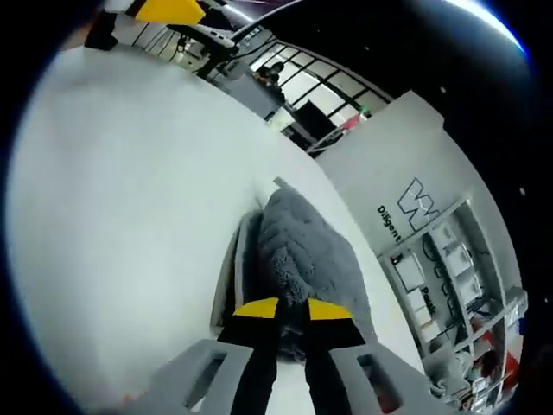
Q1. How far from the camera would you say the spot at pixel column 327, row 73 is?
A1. I'd estimate 3.398 metres.

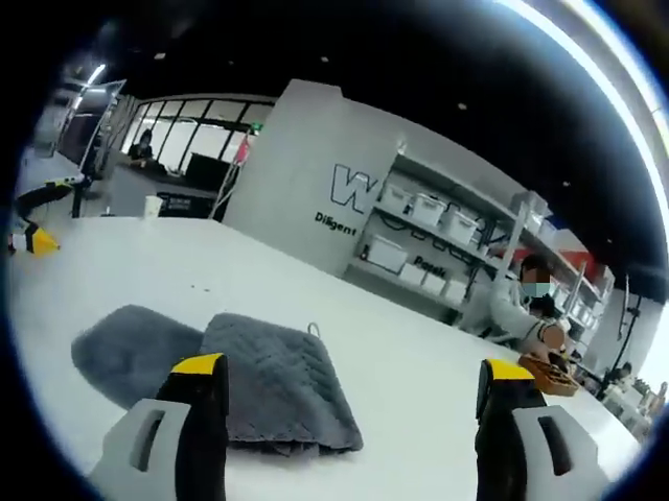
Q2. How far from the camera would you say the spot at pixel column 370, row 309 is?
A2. I'd estimate 0.727 metres.

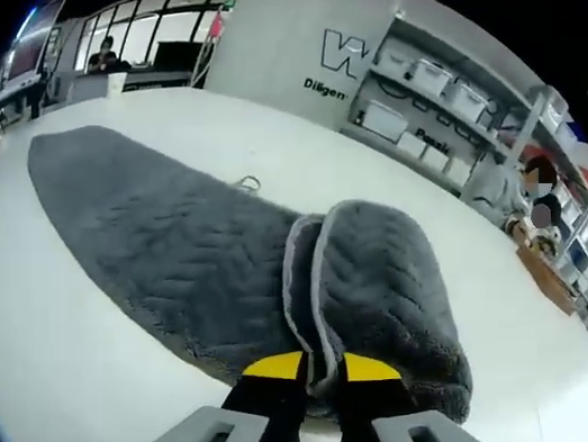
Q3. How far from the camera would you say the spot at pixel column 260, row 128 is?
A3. I'd estimate 0.543 metres.

